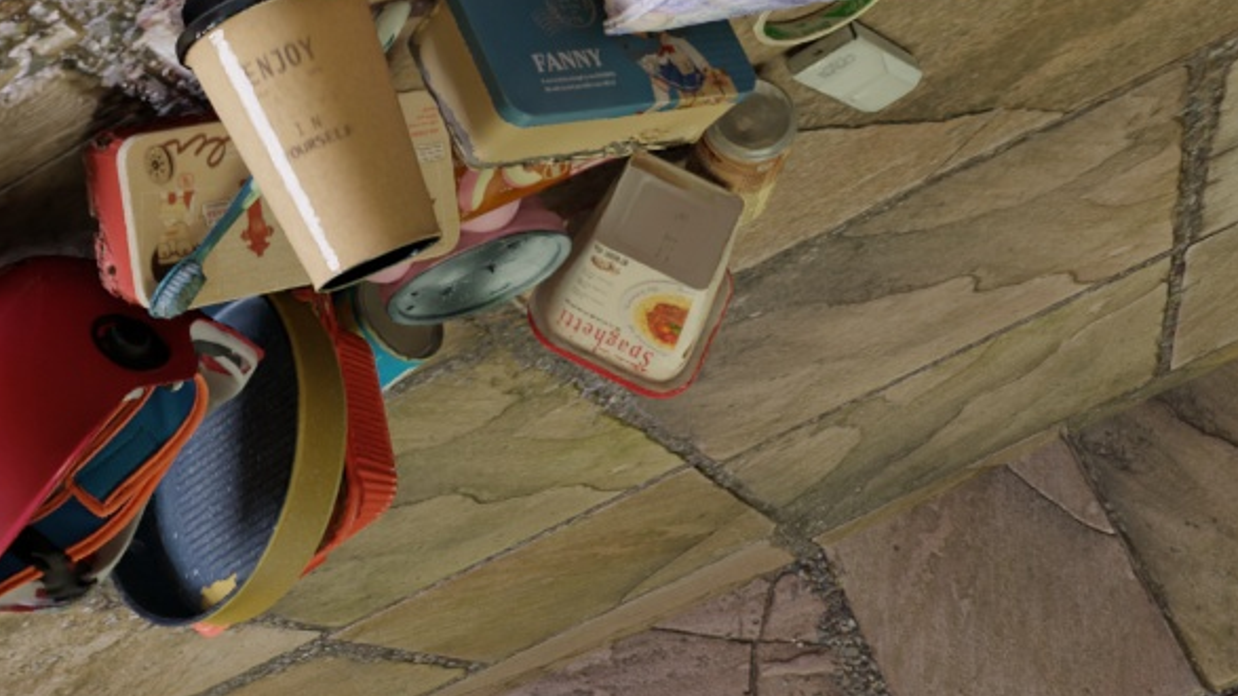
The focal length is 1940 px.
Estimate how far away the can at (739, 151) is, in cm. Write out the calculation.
Opposite edges: (708, 177), (788, 96)
True size across the view ≈ 7.1 cm
Size in the image = √((788 - 708)² + (177 - 96)²) = 114 px
Distance = focal length × true size / size in the image = 1940 × 7.1 / 114 = 120.8 cm
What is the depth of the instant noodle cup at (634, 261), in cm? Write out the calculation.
Opposite edges: (690, 171), (596, 371)
True size across the view ≈ 13.7 cm
Size in the image = √((690 - 596)² + (371 - 171)²) = 221 px
Distance = focal length × true size / size in the image = 1940 × 13.7 / 221 = 120.3 cm
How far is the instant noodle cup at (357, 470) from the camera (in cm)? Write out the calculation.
Opposite edges: (318, 293), (218, 634)
True size across the view ≈ 21.0 cm
Size in the image = √((318 - 218)² + (634 - 293)²) = 355 px
Distance = focal length × true size / size in the image = 1940 × 21.0 / 355 = 114.8 cm
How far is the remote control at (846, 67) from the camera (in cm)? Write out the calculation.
Opposite edges: (809, 43), (906, 95)
True size across the view ≈ 6.9 cm
Size in the image = √((906 - 809)² + (95 - 43)²) = 110 px
Distance = focal length × true size / size in the image = 1940 × 6.9 / 110 = 121.7 cm
